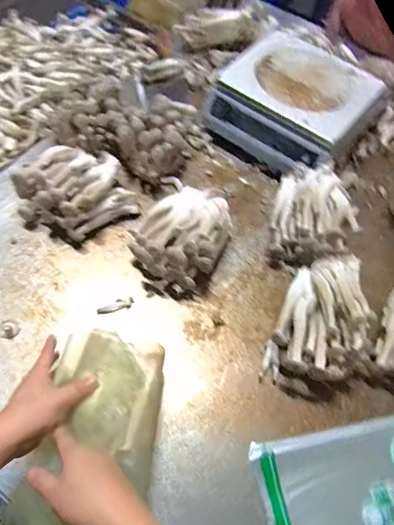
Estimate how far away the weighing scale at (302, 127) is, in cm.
76.9
